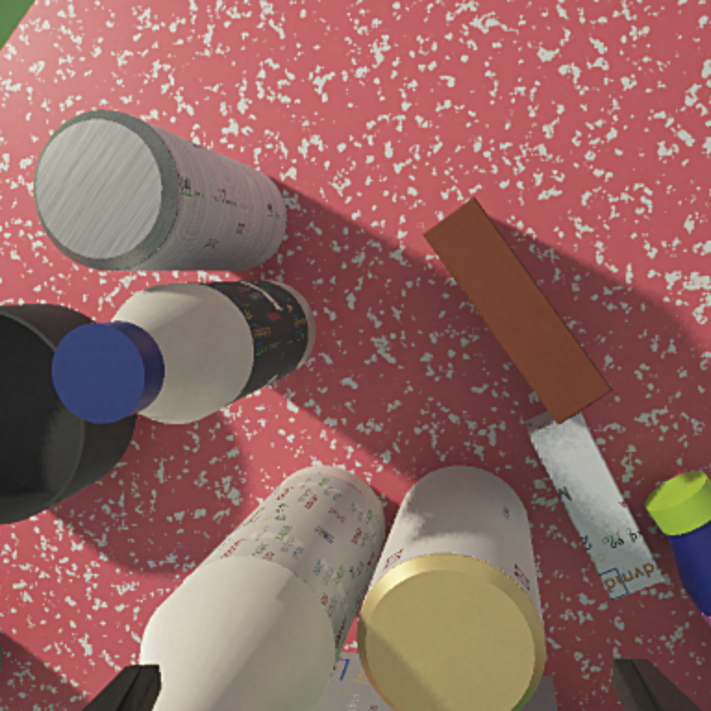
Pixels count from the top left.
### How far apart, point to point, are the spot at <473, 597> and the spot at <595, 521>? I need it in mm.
104

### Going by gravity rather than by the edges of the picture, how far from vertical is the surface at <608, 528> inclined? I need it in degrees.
90

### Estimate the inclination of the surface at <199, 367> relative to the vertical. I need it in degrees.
22

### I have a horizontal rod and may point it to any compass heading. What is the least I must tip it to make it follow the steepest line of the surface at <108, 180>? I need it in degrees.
0

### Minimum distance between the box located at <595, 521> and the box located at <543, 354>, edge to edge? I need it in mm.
6

